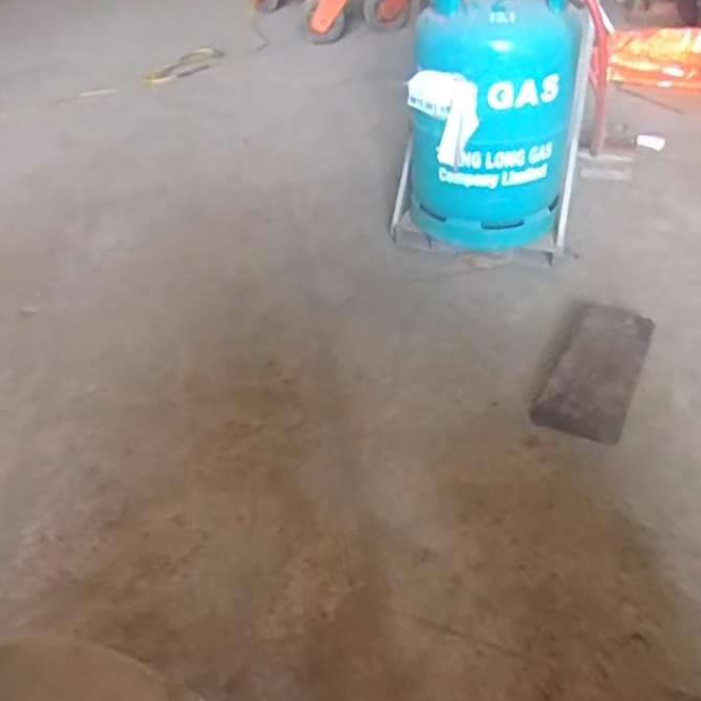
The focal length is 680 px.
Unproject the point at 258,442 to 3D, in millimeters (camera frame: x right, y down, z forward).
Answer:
(-137, 136, 1003)

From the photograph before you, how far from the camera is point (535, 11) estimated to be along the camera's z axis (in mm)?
1044

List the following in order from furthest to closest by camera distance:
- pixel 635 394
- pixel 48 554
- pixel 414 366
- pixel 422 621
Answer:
pixel 414 366 > pixel 635 394 > pixel 48 554 > pixel 422 621

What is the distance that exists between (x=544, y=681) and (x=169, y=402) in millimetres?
660

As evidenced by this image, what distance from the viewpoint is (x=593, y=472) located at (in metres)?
0.920

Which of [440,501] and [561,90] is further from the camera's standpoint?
[561,90]

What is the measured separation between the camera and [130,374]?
3.613 feet

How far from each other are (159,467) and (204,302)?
428 mm

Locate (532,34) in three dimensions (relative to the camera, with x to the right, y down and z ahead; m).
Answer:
(0.283, -0.492, 1.050)

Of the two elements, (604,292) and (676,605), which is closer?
(676,605)

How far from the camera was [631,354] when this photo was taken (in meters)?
1.058

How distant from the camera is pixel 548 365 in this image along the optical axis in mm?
1056

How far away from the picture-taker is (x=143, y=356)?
3.898 ft

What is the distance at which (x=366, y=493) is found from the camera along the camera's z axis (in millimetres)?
917

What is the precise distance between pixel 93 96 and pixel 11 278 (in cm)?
109.6

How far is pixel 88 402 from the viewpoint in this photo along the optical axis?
1.094 metres

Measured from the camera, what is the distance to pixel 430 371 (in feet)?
3.661

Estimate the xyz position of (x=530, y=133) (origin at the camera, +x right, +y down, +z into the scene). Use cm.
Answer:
(30.5, -36.8, 114.9)

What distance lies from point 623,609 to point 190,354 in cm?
77.1

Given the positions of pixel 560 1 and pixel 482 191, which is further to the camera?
pixel 482 191

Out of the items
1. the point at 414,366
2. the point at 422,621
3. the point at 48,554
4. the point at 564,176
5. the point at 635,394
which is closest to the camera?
the point at 422,621

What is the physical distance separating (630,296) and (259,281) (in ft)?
2.272

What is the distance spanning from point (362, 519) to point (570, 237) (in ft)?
2.604
